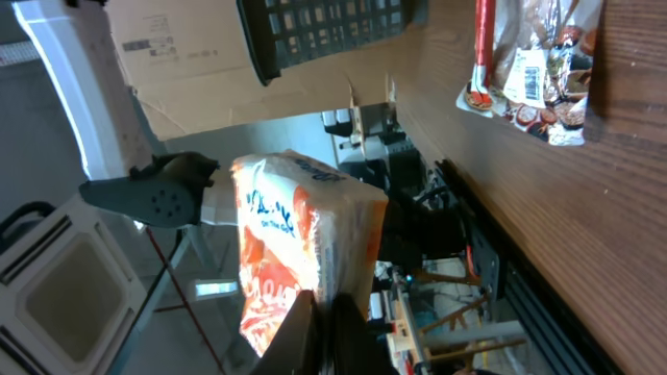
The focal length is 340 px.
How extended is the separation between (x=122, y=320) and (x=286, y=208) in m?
3.204

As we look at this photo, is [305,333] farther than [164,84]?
No

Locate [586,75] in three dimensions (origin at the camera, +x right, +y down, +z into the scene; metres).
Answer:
(0.157, -0.068, 0.205)

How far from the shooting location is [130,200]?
13.94 inches

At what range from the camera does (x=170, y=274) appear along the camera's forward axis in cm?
352.0

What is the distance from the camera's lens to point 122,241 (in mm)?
3025

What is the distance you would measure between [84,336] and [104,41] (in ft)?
8.614

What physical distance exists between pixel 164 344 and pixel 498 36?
388.1cm

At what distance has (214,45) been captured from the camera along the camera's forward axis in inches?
30.01

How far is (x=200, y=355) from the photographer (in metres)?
3.756

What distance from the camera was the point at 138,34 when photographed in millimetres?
725

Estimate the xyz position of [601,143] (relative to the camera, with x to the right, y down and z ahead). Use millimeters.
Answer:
(183, -29, 225)

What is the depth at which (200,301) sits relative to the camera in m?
3.791

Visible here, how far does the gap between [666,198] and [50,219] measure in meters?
2.829

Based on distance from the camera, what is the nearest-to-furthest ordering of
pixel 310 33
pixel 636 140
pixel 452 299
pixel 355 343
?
pixel 355 343
pixel 636 140
pixel 310 33
pixel 452 299

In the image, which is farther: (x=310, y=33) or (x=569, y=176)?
(x=310, y=33)

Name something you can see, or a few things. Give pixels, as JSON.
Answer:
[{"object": "packet", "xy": [303, 240]}]

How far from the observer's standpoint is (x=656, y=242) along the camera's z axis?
0.652 ft
